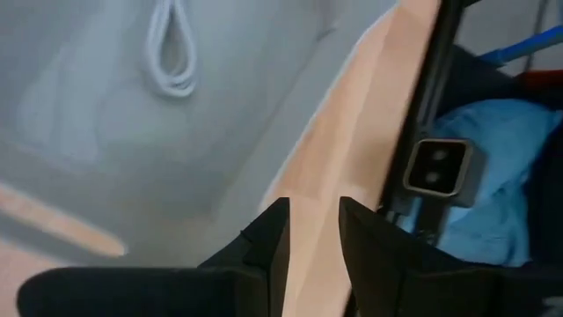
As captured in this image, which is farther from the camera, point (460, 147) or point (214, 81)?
point (460, 147)

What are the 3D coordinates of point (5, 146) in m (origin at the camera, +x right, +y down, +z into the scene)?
(-0.131, -0.007, 0.132)

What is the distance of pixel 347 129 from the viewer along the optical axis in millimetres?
224

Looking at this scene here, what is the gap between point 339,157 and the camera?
221mm

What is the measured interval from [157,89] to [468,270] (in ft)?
0.52

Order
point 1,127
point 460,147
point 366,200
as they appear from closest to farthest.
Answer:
1. point 1,127
2. point 460,147
3. point 366,200

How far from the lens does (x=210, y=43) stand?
0.547 ft

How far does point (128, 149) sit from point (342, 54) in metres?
0.15

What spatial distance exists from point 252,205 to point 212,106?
6.6 centimetres

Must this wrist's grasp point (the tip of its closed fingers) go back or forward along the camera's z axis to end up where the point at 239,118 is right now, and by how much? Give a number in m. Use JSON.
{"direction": "forward", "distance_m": 0.068}

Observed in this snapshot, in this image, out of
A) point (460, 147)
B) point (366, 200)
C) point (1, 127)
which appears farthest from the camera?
point (366, 200)

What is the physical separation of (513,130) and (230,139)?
52.3 cm

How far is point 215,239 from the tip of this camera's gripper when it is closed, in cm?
9.0

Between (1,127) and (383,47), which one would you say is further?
(383,47)

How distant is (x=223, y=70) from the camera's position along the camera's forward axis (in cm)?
17.2

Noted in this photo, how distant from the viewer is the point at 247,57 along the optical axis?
179 millimetres

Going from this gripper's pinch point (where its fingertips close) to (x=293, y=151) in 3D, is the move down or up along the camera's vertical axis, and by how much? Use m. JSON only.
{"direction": "up", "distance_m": 0.025}

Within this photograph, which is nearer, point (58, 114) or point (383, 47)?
point (58, 114)

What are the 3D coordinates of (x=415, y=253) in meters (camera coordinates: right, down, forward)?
(0.029, 0.020, 0.063)

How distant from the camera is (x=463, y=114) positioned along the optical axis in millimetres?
495

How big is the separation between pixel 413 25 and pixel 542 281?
0.27m

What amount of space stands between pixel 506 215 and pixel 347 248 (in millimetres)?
559

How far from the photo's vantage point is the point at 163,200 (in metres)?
0.16

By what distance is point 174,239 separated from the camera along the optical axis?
0.551ft

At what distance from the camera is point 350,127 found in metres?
0.23

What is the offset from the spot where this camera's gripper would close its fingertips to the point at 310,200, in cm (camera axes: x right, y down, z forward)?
(1.0, 1.0, 10.2)

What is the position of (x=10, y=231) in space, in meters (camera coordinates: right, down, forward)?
(-0.130, 0.033, 0.135)
